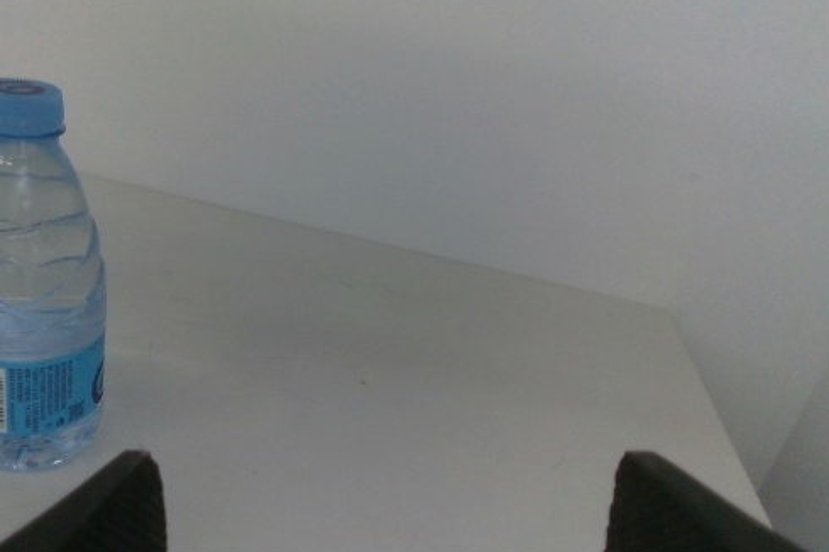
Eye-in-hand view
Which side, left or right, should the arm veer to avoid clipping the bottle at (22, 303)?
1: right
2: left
1
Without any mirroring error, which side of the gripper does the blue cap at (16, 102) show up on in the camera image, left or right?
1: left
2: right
1
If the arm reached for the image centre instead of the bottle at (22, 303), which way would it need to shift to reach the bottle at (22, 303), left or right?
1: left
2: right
1
